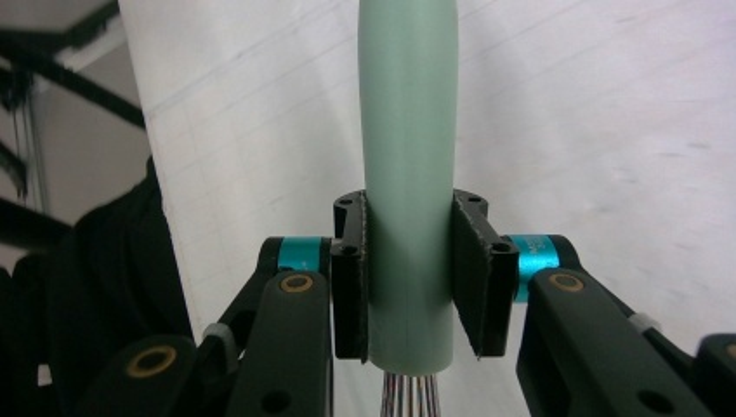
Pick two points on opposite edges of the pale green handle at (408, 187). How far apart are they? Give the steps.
True span ≈ 2.1 cm
Opposite edges: (367, 187), (452, 187)
Apparent span = 452 - 367 = 85 px
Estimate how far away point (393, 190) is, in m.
0.09
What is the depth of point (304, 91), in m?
0.18
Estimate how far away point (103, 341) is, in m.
0.28
